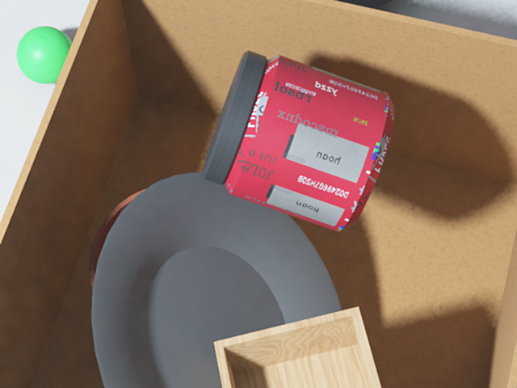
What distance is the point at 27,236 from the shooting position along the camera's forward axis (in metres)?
0.791

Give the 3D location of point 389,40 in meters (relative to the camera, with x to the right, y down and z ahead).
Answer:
(0.083, -0.096, 0.831)

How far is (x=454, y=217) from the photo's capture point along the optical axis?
935 mm

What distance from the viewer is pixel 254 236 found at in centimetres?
82.6

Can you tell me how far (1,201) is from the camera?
94.7 cm

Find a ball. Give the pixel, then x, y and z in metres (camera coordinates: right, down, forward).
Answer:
(43, 53), at (-0.156, -0.101, 0.957)

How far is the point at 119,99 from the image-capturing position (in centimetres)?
93.1

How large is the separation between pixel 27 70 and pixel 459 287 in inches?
13.69

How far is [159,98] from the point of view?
3.202 feet

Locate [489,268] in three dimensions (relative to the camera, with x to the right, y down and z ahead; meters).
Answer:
(0.160, 0.052, 0.916)

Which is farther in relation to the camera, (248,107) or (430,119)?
(430,119)

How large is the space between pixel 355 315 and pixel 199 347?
0.096m

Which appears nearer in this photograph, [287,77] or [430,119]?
[287,77]

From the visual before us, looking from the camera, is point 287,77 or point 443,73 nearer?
point 287,77

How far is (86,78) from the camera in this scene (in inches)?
32.96

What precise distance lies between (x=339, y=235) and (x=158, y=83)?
17.2 cm

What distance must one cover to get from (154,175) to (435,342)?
0.763 feet

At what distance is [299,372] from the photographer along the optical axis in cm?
77.4
